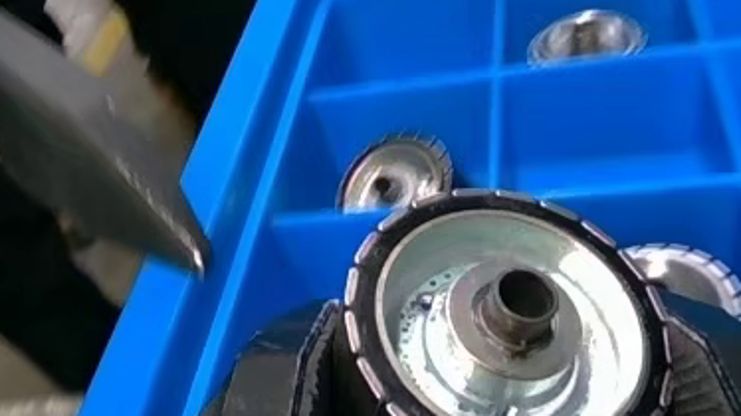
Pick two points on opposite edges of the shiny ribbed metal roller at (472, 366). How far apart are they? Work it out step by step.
Real size ≈ 3.5 cm
Edge pixels: (337, 366), (668, 366)
Apparent size = 668 - 337 = 331 px
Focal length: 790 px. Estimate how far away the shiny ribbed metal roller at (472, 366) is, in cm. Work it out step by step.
Depth = focal length * real size / apparent size = 790 * 3.5 / 331 = 8.4 cm
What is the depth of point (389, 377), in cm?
8.0
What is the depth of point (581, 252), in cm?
9.6
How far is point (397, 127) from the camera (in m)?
0.21
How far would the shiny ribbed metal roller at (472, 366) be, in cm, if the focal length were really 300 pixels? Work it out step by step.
Depth = focal length * real size / apparent size = 300 * 3.5 / 331 = 3.2 cm
